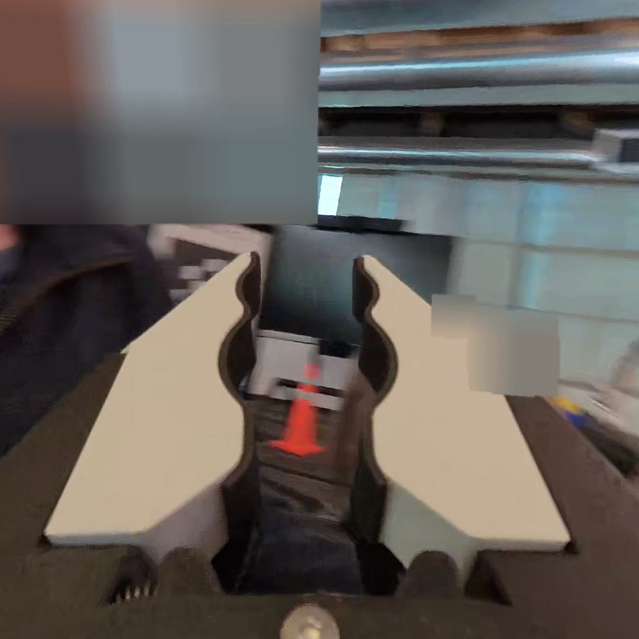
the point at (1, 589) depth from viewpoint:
57 millimetres
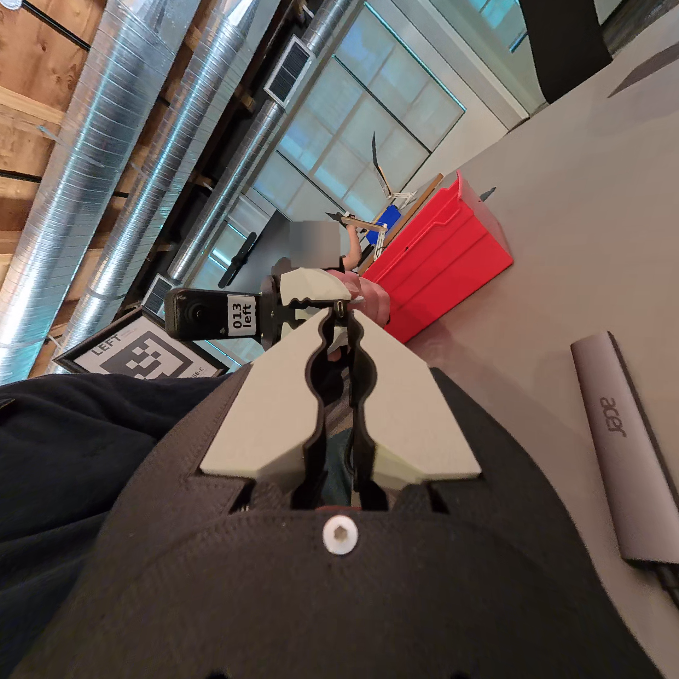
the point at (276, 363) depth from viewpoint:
96 millimetres
